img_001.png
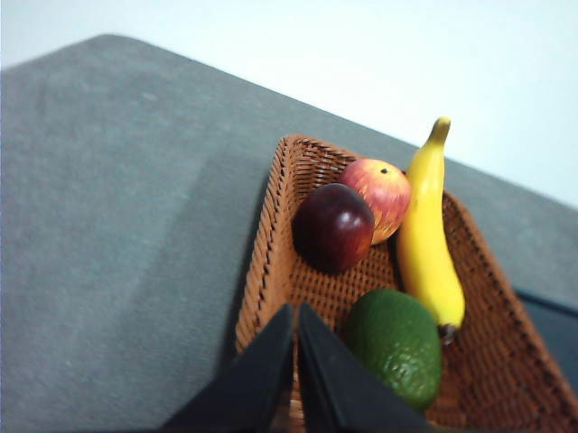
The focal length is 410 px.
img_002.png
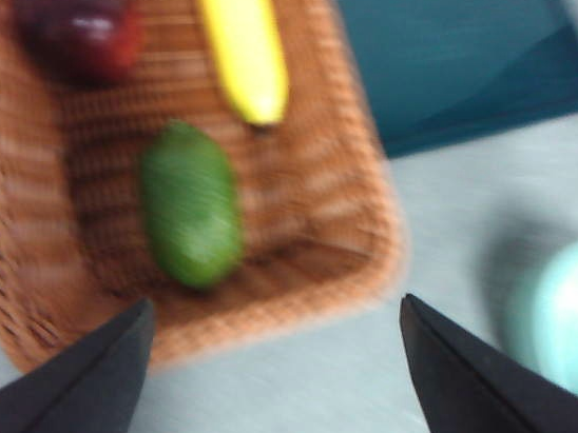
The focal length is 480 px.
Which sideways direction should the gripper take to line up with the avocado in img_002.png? Left.
